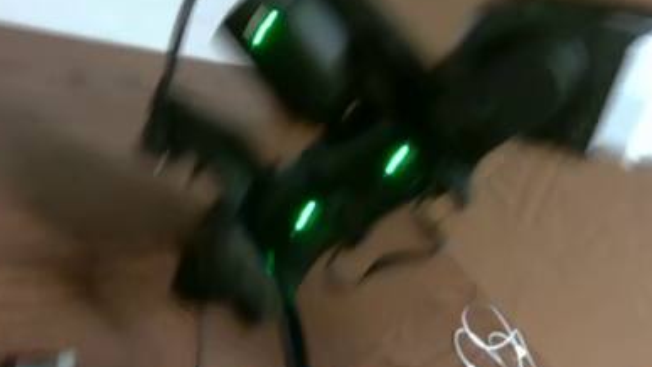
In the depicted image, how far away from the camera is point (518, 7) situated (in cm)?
23.0

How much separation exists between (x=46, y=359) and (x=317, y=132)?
0.25 meters

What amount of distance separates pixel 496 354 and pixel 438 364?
0.17m

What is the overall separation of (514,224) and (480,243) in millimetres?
66

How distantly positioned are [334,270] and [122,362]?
0.33 metres

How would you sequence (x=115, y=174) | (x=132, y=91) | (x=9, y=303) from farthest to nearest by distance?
1. (x=132, y=91)
2. (x=115, y=174)
3. (x=9, y=303)

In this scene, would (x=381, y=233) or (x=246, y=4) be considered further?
(x=381, y=233)

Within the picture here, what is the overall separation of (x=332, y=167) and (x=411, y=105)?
0.05 m

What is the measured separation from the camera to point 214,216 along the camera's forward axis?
0.967 feet

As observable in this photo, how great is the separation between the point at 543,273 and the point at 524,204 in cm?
11.9

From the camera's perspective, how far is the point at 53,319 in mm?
381

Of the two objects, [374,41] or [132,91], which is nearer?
[374,41]

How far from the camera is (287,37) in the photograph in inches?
9.55

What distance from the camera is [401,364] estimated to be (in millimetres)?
632

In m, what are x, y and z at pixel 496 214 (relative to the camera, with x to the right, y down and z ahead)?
(0.289, 0.054, 0.944)

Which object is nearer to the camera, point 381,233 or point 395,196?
point 395,196

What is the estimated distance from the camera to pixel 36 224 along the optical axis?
0.43 metres

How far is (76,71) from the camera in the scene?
0.63 metres

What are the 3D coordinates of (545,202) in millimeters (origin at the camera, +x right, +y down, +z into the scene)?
(356, 32, 904)

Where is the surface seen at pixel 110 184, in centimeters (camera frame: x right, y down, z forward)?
(-21.0, 0.1, 52.6)

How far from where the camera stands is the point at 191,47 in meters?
0.85

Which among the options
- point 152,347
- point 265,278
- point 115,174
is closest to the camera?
point 265,278

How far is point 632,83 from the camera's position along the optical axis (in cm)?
22.1
